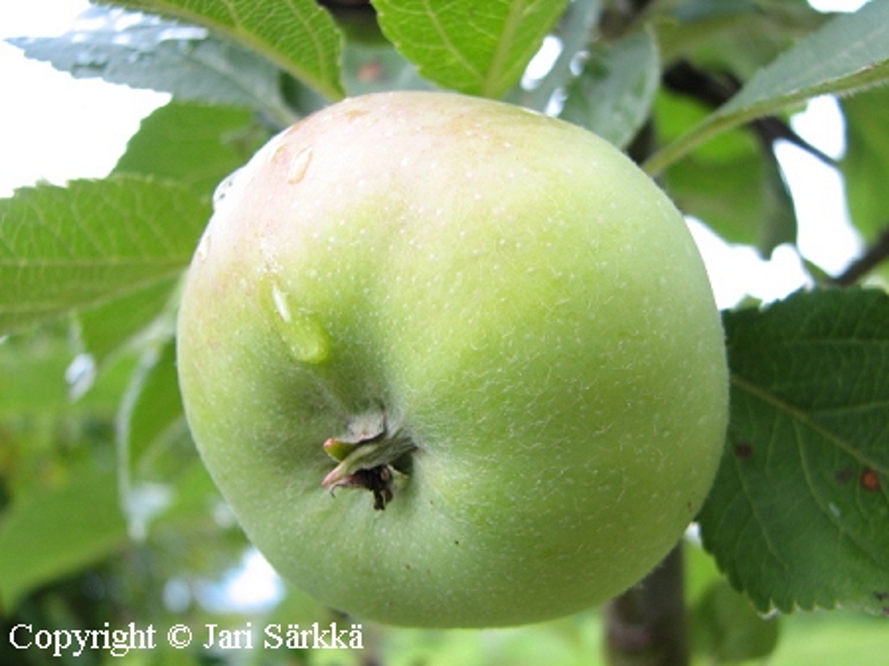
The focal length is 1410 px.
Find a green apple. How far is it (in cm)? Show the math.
Pixel: (451, 362)
Edge pixels: (226, 184), (680, 536)
Size in pixels = √((680 - 226)² + (536 - 184)²) = 574 px
Real size ≈ 7.2 cm
Distance = focal length · real size / size in pixels = 1410 · 7.2 / 574 = 17.7 cm
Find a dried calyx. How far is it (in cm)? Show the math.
Pixel: (368, 459)
Edge pixels: (370, 414), (374, 506)
Size in pixels = √((374 - 370)² + (506 - 414)²) = 92 px
Real size ≈ 1.2 cm
Distance = focal length · real size / size in pixels = 1410 · 1.2 / 92 = 18.4 cm
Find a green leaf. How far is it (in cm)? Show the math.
Pixel: (161, 60)
Edge pixels: (10, 40), (277, 83)
Size in pixels = √((277 - 10)² + (83 - 40)²) = 270 px
Real size ≈ 4.7 cm
Distance = focal length · real size / size in pixels = 1410 · 4.7 / 270 = 24.5 cm
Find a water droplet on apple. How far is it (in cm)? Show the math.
Pixel: (299, 329)
Edge pixels: (271, 287), (321, 360)
Size in pixels = √((321 - 271)² + (360 - 287)²) = 88 px
Real size ≈ 1.1 cm
Distance = focal length · real size / size in pixels = 1410 · 1.1 / 88 = 17.6 cm
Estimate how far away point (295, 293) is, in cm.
17.3
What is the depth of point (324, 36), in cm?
21.7
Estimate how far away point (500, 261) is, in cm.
16.8
